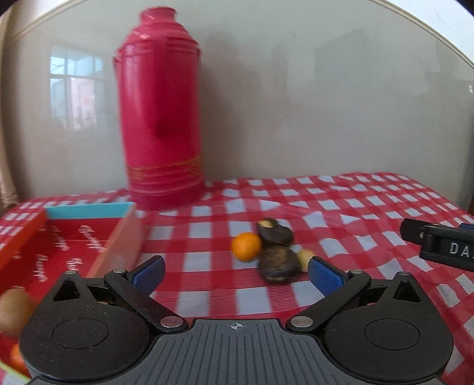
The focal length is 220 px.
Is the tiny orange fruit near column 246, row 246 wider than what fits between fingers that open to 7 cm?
Nope.

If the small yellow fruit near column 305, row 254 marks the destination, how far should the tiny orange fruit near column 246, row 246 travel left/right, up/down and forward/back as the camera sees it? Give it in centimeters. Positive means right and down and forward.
+5.9, +0.6, -1.6

